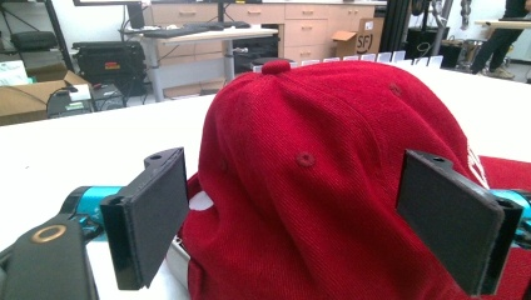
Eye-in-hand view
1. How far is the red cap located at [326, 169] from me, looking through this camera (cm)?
Roughly 10.7 cm
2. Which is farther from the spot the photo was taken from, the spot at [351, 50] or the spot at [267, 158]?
The spot at [351, 50]
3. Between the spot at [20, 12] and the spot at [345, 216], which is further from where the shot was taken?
The spot at [20, 12]
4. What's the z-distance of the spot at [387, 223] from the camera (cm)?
Roughly 9.9 cm
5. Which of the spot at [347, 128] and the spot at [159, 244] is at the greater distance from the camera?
The spot at [347, 128]
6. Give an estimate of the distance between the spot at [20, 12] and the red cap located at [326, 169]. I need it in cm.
Roughly 326.9 cm
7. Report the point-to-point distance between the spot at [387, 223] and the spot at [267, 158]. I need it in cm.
Roughly 5.2 cm
